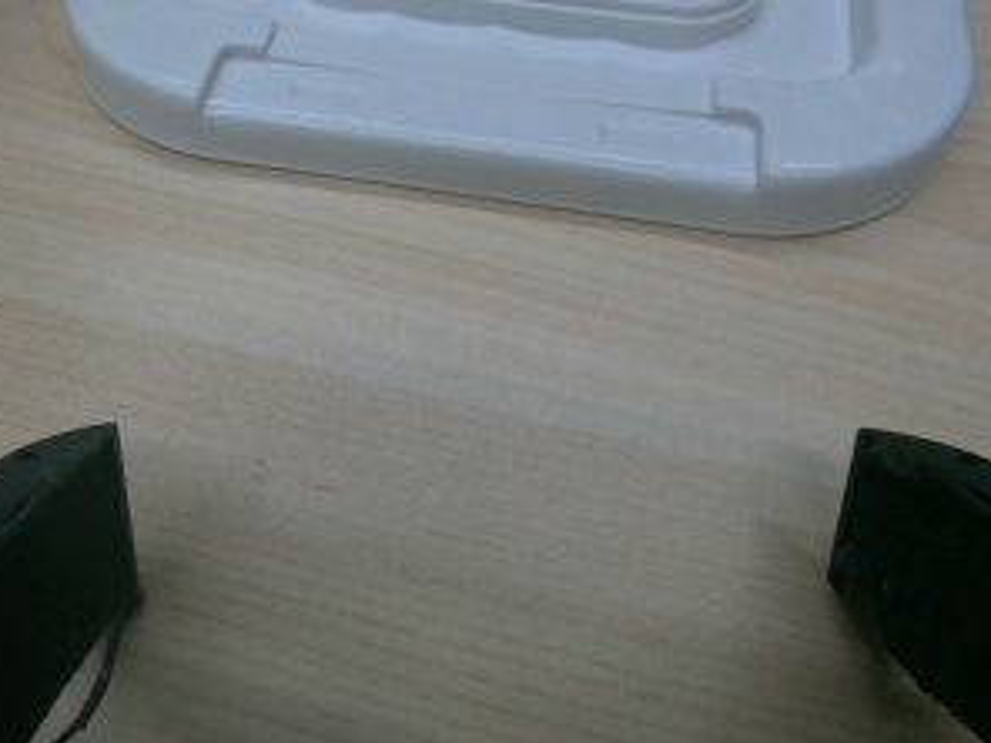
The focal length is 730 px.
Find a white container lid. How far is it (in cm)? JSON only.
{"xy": [731, 115], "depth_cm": 12.3}
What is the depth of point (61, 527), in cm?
6.8
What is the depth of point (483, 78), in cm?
13.2
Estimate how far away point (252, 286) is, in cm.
11.9
